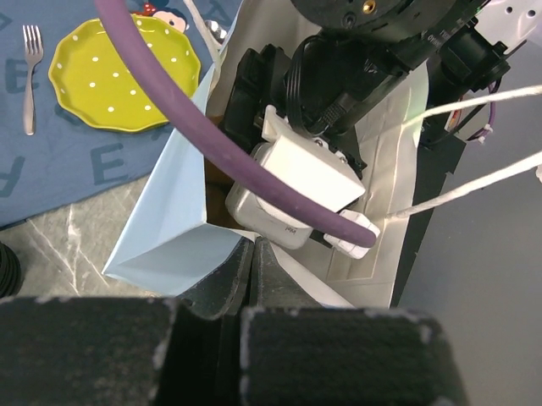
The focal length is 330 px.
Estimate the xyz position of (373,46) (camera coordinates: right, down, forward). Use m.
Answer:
(0.054, -0.082, 0.171)

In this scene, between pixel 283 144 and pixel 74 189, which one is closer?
pixel 283 144

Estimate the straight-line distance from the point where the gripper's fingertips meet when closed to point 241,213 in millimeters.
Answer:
16

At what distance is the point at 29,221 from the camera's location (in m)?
0.39

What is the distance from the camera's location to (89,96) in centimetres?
44.3

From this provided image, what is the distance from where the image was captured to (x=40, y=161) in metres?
0.41

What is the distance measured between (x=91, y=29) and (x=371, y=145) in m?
0.45

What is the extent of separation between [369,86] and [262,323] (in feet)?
0.58

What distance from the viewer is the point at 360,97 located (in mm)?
185

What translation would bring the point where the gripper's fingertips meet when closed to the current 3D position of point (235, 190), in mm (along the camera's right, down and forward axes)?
(-11, -25, 17)

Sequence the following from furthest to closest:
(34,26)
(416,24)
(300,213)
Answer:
(34,26)
(416,24)
(300,213)

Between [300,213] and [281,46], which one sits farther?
[281,46]

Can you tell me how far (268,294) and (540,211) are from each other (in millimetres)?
594

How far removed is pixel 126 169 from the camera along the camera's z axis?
425 millimetres

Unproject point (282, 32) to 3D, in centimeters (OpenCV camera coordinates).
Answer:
(0.9, -12.3, 23.5)

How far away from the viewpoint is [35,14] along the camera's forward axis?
0.48 m

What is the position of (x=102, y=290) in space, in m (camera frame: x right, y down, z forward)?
(-0.194, 0.099, 0.380)

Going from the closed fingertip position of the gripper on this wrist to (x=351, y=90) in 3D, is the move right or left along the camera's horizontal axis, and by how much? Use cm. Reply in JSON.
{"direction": "right", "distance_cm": 5.1}

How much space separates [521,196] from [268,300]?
1.905 feet

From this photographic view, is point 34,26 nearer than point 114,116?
No

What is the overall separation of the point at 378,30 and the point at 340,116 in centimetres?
7.3

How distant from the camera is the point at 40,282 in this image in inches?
14.67

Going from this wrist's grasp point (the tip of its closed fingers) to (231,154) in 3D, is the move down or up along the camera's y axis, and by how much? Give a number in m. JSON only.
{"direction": "up", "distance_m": 0.030}

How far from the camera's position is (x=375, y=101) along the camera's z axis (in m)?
0.19

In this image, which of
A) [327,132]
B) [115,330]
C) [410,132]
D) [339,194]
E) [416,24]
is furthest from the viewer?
[410,132]

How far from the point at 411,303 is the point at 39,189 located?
48.6 cm

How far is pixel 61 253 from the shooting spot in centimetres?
38.6
